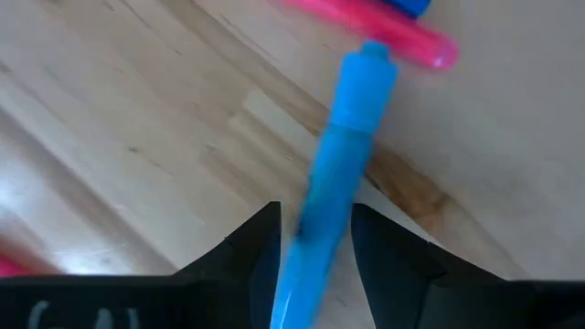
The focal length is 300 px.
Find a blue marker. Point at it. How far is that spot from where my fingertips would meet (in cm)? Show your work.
Where the fingertips would meet: pixel (322, 219), depth ≈ 11.0 cm
Blue marker: pixel (368, 69), depth ≈ 9.7 cm
Forward = object depth − fingertip depth = 9.7 − 11.0 = -1.3 cm
Right of the fingertips ≈ 1.4 cm
Down from the fingertips ≈ -5.1 cm
Total distance = √(forward² + right² + down²) = √((-1.3)² + 1.4² + (-5.1)²) = 5.4 cm
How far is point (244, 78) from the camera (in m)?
0.119
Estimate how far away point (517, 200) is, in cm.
10.4
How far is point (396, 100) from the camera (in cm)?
10.8
